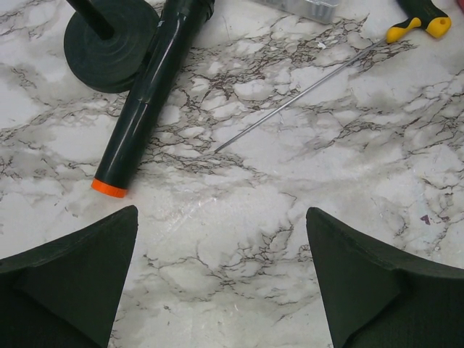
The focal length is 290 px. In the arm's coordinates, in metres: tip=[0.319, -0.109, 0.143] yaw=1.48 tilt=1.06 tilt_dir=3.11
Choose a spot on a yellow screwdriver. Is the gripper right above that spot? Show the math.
Yellow screwdriver: at (425, 16)
Where the gripper would land: (241, 220)
Error right in the image ≈ 0.178 m
Error up in the image ≈ 0.191 m
Image right, in the arm's axes = (cos(yaw), sin(yaw)) = (cos(1.48), sin(1.48)) = (0.091, 0.996)
Image up, in the arm's axes = (-sin(yaw), cos(yaw)) = (-0.996, 0.091)
Move = error right × image right + error up × image up = 0.178 × (0.091, 0.996) + 0.191 × (-0.996, 0.091) = (-0.174, 0.195) m
Target = tip + move = (0.319, -0.109) + (-0.174, 0.195) = (0.145, 0.086) m
Distance to move = √((-0.174)² + 0.195²) = 0.261 m
Lined up (within 0.02 m)? 0.261 ≥ 0.02, so no
